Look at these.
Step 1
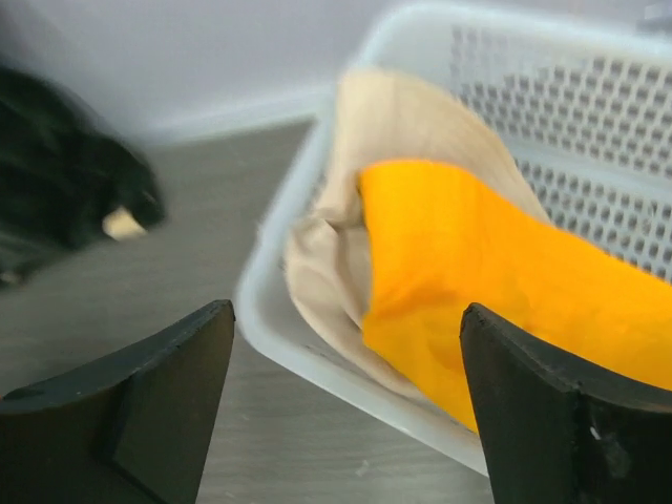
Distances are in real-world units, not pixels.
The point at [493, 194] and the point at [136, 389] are 26.5 cm apart.
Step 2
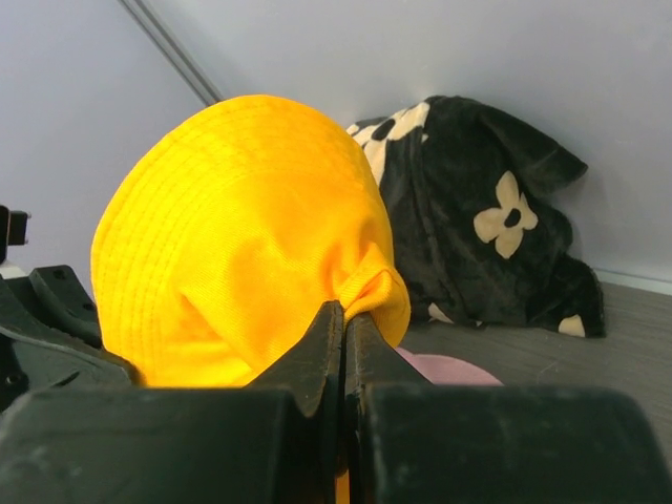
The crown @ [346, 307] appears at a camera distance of 13.4 cm.
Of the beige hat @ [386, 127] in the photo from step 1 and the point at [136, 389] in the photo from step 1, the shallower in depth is the point at [136, 389] in the photo from step 1.
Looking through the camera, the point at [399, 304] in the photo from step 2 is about 14.1 cm away.
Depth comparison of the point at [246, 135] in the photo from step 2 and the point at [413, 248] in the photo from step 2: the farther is the point at [413, 248] in the photo from step 2.
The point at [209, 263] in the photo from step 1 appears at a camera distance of 41.6 cm.
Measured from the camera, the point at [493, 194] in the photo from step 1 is 29.9 cm away.
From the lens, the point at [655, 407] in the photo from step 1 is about 5.9 cm away.
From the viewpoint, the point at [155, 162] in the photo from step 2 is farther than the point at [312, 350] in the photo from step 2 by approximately 8.9 cm.
